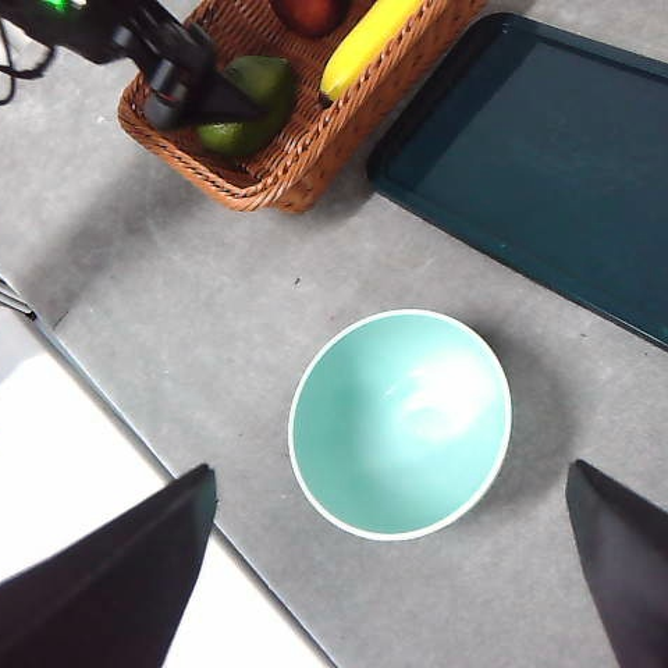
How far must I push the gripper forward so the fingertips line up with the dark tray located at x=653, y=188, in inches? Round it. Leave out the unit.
11
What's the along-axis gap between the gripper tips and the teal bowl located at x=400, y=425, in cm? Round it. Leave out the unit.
22
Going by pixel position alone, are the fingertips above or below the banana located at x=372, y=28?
below
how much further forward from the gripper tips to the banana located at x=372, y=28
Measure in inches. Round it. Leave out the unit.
15
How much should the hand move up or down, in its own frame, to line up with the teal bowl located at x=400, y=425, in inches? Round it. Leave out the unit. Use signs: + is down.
5
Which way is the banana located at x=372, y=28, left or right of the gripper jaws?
left
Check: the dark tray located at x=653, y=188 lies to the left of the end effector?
no
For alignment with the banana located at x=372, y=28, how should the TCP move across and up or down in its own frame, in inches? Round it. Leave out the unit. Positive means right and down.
[-1, -4]
